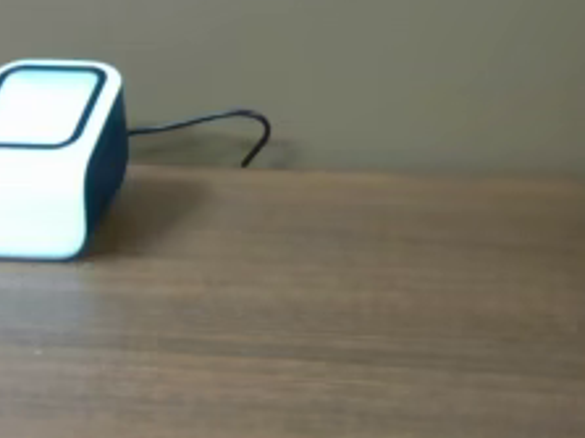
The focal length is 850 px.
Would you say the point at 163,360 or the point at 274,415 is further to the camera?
the point at 163,360

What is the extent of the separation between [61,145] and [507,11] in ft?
1.007

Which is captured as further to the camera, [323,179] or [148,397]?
[323,179]

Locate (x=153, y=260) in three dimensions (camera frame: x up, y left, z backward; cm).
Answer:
(-2.5, 8.1, -52.7)

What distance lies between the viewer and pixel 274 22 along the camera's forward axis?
0.606 m

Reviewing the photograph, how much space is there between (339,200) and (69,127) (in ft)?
0.592

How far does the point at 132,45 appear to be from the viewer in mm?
631

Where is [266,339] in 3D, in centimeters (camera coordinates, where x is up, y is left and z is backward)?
(-6.2, 1.2, -44.8)

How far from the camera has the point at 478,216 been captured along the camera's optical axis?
561 mm

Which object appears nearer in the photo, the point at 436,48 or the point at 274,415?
the point at 274,415

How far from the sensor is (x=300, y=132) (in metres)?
0.640

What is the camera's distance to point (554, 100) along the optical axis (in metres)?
0.600

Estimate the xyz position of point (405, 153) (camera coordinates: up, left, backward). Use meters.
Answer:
(0.050, -0.086, -0.635)

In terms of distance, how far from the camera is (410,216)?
1.852 ft

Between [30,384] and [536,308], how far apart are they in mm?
263

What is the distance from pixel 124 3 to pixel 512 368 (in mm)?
379

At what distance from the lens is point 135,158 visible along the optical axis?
0.671m

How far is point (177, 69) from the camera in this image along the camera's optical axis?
633 mm

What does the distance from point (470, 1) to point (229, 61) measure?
178 millimetres

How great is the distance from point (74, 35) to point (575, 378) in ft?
1.402

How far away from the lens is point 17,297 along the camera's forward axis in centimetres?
49.4

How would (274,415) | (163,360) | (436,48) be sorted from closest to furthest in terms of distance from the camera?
1. (274,415)
2. (163,360)
3. (436,48)

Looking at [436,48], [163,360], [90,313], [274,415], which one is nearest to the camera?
[274,415]
